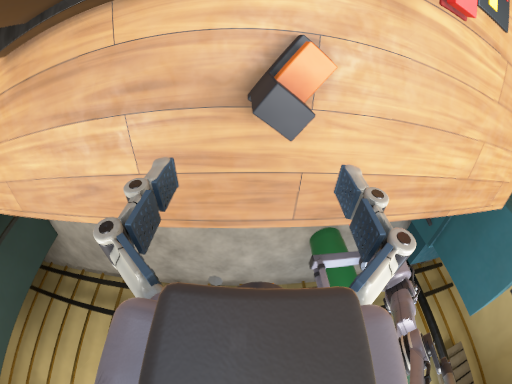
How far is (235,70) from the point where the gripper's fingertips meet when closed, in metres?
0.24

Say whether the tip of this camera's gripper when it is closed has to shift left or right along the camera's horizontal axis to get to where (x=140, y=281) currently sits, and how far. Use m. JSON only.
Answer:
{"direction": "left", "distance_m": 0.043}

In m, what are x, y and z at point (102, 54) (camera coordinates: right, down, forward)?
(-0.259, -0.232, 0.259)

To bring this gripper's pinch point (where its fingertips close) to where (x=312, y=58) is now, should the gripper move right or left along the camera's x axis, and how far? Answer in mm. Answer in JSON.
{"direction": "right", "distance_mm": 69}

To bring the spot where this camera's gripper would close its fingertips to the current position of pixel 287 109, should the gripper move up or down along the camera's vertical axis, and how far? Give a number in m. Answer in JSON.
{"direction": "up", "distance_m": 0.080}

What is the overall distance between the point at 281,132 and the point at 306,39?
0.494ft

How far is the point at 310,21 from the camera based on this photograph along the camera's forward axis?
0.848ft

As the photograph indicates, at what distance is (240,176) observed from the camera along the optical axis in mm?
430

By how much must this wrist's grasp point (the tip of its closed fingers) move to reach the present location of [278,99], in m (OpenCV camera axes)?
(0.024, -0.089, 0.086)

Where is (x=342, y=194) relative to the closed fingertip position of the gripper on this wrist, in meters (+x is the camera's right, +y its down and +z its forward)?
(0.053, 0.013, -0.009)

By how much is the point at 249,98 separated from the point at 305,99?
0.285 feet

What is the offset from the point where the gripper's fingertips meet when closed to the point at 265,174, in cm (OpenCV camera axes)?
(1.8, -2.3, 29.0)

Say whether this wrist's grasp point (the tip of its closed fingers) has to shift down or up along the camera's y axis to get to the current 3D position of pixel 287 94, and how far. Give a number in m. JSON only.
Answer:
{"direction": "up", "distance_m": 0.094}

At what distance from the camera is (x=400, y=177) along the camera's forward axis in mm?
449

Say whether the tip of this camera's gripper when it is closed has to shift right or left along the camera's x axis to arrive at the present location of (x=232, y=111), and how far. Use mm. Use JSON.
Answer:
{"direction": "left", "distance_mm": 40}

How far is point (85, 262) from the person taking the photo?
6.958 feet

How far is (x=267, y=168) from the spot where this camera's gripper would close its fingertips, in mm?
285

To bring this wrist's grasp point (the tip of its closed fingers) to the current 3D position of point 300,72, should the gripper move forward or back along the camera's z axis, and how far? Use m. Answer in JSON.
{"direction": "forward", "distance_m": 0.105}

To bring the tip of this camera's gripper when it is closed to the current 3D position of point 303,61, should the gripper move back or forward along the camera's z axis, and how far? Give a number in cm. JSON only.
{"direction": "forward", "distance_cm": 9.6}
